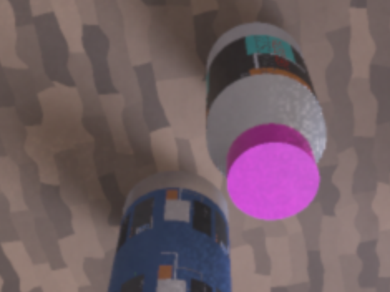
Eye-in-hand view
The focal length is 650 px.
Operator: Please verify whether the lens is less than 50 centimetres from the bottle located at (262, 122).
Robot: yes
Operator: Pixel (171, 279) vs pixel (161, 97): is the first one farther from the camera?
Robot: no
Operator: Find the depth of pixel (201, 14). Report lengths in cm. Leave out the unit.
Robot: 27.6
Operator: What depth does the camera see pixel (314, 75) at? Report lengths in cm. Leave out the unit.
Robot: 29.0
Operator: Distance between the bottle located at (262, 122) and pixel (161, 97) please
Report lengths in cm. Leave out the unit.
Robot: 9.2
